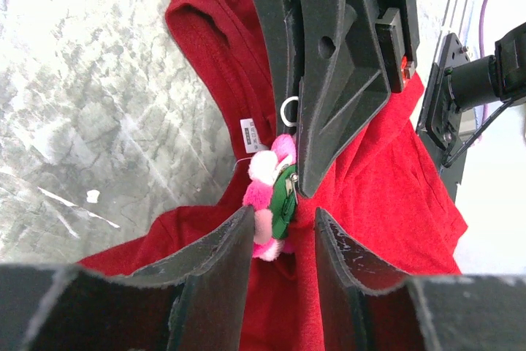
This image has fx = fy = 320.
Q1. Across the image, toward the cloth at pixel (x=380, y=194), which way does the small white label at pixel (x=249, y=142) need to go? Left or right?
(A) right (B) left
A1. A

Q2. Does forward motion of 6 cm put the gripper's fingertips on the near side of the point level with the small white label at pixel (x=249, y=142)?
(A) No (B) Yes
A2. B

